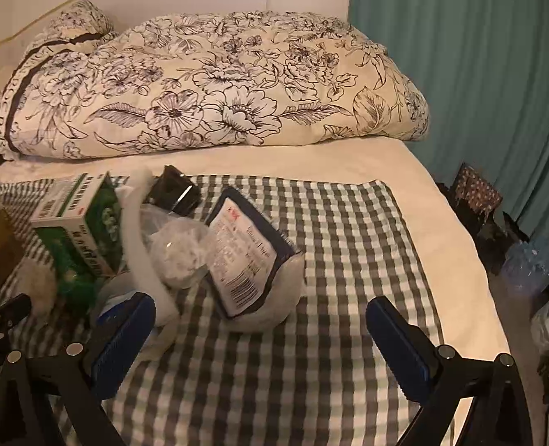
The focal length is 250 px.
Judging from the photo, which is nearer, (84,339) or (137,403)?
(137,403)

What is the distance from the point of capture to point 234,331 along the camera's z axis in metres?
0.196

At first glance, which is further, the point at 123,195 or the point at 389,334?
the point at 123,195

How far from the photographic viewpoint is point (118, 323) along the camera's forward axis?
2.86 inches

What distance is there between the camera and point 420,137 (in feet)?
1.787

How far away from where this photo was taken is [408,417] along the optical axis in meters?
0.138

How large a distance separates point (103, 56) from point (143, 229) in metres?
0.479

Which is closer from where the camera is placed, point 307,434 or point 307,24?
point 307,434

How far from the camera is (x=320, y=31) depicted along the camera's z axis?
0.474 metres

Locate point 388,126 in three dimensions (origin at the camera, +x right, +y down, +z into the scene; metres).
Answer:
(0.241, -0.201, 0.468)

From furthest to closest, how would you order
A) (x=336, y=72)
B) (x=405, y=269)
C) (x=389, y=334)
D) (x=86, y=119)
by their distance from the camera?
1. (x=336, y=72)
2. (x=86, y=119)
3. (x=405, y=269)
4. (x=389, y=334)

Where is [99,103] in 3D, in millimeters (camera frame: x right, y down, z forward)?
(-322, -223, 349)

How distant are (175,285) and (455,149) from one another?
5.297 feet

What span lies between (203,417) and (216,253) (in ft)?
0.492

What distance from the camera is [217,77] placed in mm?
395

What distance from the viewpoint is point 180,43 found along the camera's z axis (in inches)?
18.48

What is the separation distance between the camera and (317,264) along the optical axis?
25.2 centimetres

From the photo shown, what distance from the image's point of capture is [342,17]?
773mm

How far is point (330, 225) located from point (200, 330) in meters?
0.185

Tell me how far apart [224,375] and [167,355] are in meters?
0.053

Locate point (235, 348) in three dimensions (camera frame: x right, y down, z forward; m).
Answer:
(-0.031, 0.103, 0.190)

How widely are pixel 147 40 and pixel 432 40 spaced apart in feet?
3.888

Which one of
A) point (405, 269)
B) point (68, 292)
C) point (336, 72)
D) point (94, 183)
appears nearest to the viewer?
point (68, 292)
